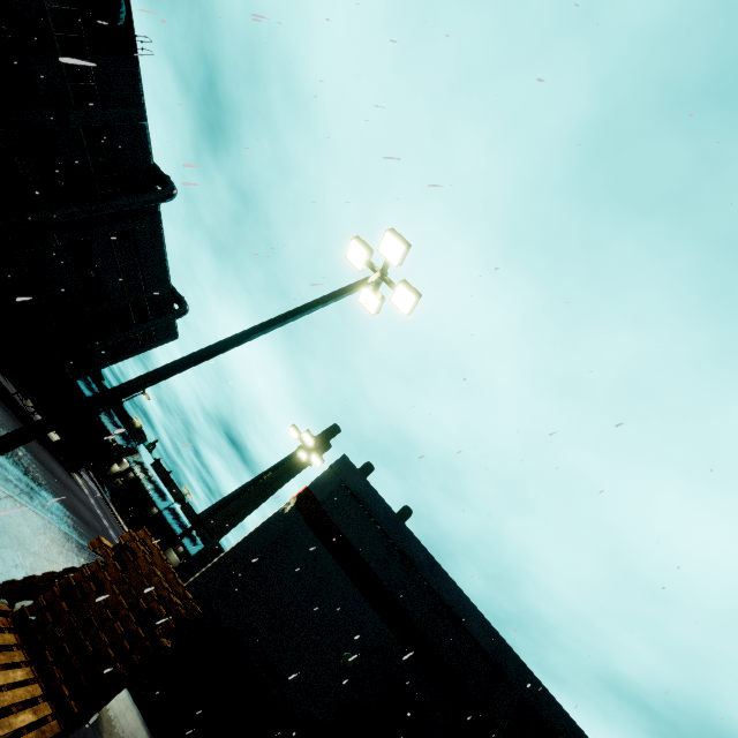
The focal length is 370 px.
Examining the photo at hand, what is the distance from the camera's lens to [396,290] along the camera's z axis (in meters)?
9.43

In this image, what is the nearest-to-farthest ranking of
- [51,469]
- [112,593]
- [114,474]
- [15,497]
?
1. [112,593]
2. [15,497]
3. [51,469]
4. [114,474]

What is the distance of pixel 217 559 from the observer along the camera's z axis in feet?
46.9

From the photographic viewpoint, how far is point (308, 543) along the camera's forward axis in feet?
51.9

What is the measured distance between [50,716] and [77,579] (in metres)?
1.85

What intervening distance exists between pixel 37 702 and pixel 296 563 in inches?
409

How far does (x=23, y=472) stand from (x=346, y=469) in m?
15.9

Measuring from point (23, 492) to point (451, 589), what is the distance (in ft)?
62.2

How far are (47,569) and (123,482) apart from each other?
77134 millimetres

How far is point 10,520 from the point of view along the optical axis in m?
11.2

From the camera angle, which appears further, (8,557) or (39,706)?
(8,557)

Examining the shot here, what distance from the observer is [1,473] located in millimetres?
14531

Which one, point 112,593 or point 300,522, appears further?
point 300,522

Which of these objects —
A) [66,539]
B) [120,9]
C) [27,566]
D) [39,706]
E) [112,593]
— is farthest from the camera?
[120,9]

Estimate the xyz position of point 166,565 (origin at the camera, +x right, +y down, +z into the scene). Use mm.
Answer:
(-3905, 3794, 7121)

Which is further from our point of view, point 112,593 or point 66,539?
point 66,539

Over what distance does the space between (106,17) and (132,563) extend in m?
27.9

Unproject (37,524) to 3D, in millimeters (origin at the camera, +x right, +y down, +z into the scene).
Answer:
(-12199, 5707, 13578)

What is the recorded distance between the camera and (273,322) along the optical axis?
7.58 metres

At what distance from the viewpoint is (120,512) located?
2515 inches

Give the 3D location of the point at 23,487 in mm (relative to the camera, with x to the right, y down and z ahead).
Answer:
(-15326, 5245, 16375)

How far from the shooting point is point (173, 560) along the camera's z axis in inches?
2790

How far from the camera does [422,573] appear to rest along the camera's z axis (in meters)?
16.3
